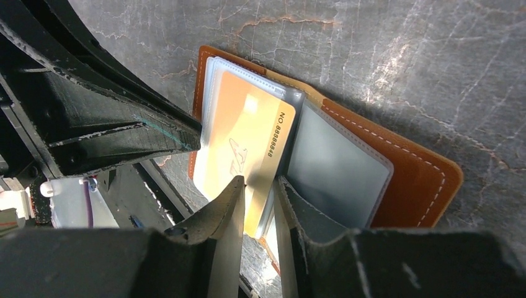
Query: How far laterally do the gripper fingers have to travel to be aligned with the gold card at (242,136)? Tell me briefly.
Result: 0.4 inches to the left, approximately.
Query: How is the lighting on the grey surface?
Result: It is fairly dim, with a soft sheen on the surface.
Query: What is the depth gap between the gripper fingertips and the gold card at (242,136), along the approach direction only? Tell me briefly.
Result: Looks like 0.8 inches.
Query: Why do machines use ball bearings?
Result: They reduce friction between moving parts so that they turn smoothly.
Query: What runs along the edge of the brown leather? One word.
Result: Stitching
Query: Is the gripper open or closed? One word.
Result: Open
